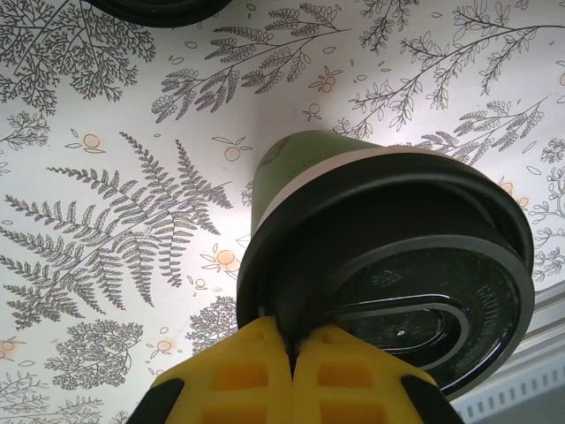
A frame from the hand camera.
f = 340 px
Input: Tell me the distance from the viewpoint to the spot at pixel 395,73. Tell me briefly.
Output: About 19.1 cm.
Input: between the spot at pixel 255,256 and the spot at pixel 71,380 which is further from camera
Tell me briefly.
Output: That would be the spot at pixel 71,380.
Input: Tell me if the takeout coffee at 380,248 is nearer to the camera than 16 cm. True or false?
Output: True.
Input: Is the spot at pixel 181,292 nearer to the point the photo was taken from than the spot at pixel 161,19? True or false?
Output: False.
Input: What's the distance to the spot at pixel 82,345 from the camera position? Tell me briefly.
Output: 22.8 cm from the camera.
